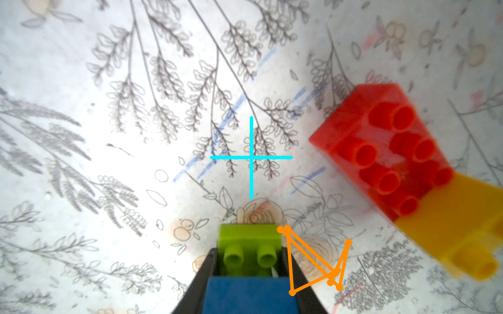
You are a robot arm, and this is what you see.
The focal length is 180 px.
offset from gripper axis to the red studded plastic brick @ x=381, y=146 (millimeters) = right by 49, then up by 61
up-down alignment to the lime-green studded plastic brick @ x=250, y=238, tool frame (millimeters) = up by 16
